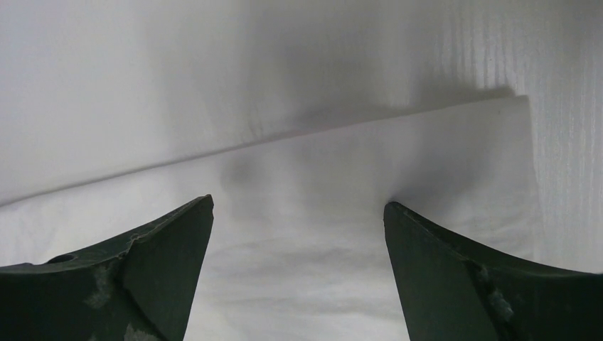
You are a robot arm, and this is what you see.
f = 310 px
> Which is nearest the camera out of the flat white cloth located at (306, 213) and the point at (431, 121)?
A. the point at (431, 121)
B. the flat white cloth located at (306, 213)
A.
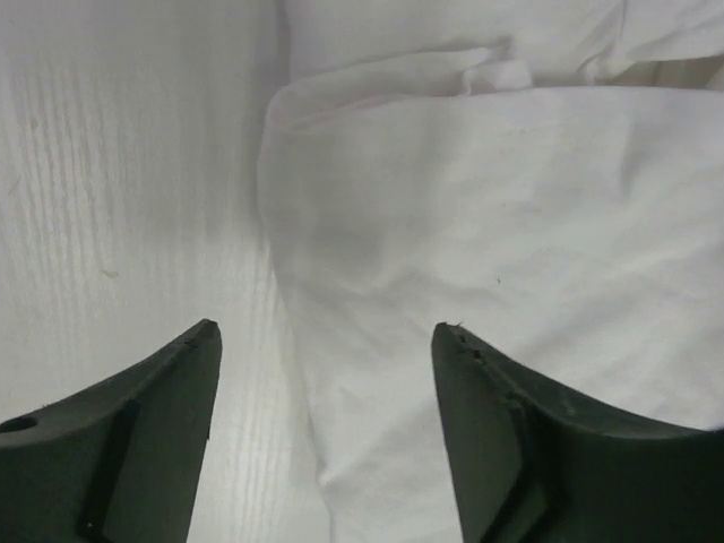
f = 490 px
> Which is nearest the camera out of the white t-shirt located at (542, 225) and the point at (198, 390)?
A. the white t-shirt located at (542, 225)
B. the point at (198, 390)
B.
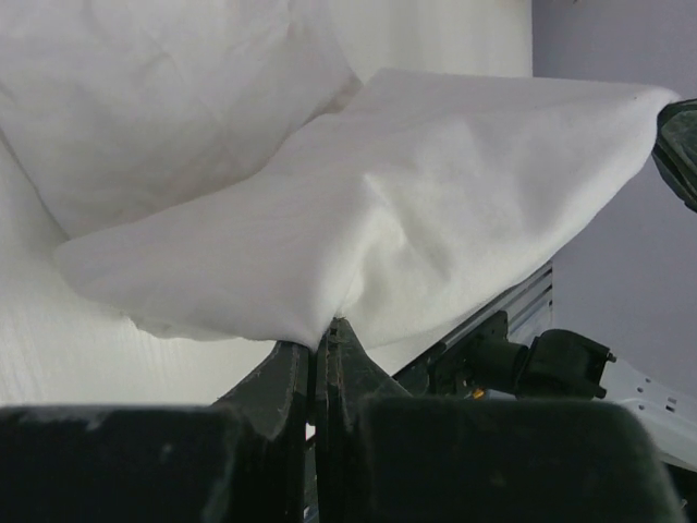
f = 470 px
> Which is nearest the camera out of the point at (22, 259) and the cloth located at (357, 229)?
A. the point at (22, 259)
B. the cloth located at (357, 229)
B.
